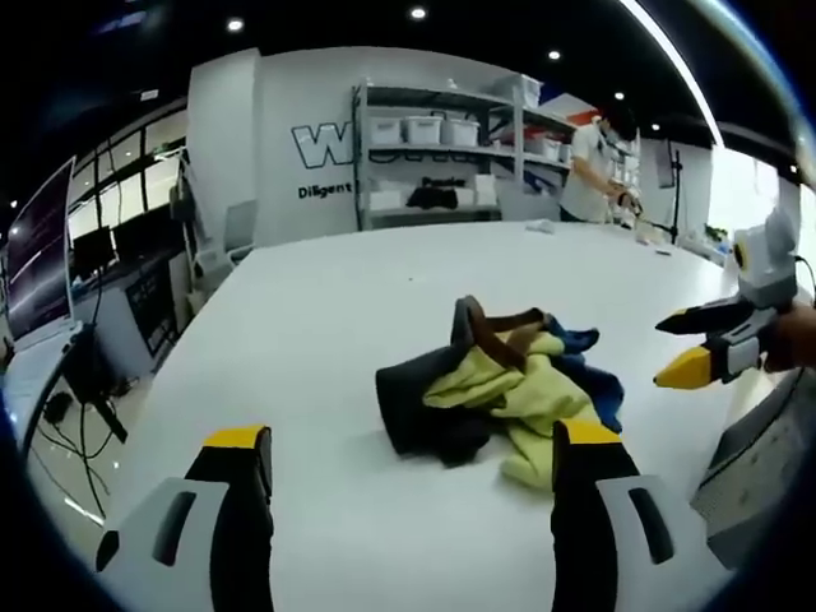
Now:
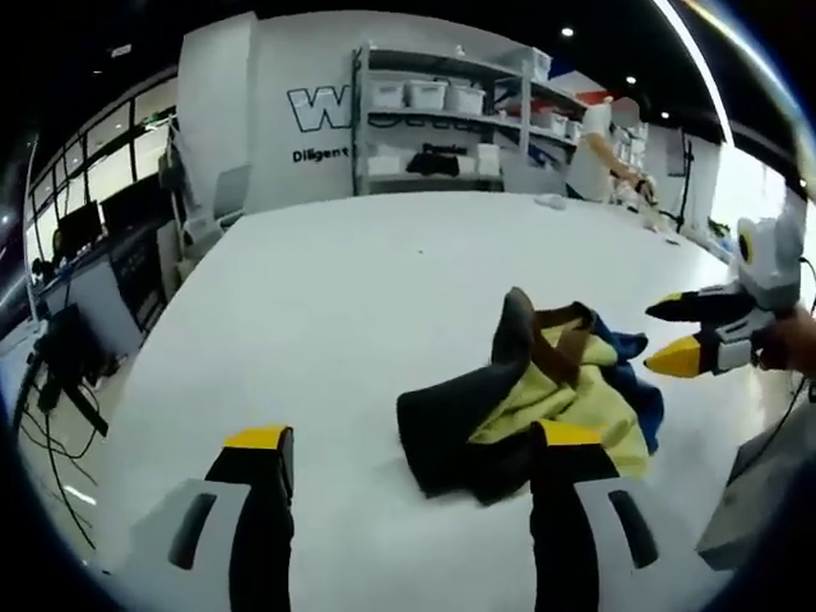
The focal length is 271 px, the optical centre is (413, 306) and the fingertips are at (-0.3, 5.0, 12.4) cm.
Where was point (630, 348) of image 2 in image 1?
[582, 341]
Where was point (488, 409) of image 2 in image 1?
[436, 377]
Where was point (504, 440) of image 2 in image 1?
[455, 407]
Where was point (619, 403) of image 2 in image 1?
[566, 384]
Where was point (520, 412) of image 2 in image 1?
[473, 388]
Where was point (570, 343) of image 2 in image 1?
[520, 338]
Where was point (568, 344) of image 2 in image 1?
[518, 339]
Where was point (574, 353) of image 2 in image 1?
[523, 345]
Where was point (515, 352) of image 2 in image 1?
[458, 337]
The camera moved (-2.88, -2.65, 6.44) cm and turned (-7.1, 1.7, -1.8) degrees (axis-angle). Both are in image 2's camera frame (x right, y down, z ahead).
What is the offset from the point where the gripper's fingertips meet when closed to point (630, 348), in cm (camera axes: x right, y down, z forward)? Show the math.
Match in image 1: (582, 341)
Lens distortion: too large to triangulate
Depth by eye ≈ 18.3 cm
Right of the camera ≈ 19.4 cm
Down from the camera ≈ 3.8 cm
From the fingertips = (right, down, depth) - fingertips = (19.4, 3.8, 18.3) - (-0.3, 5.0, 12.4) = (19.7, -1.2, 5.9) cm
Would closing now pinch that exact spot? no
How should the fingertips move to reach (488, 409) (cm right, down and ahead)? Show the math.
Match in image 1: (436, 377)
Lens distortion: too large to triangulate
Depth by eye ≈ 13.3 cm
Right of the camera ≈ 4.0 cm
Down from the camera ≈ 5.5 cm
From the fingertips = (right, down, depth) - fingertips = (4.0, 5.5, 13.3) - (-0.3, 5.0, 12.4) = (4.3, 0.5, 0.9) cm
Would closing now pinch that exact spot? maybe
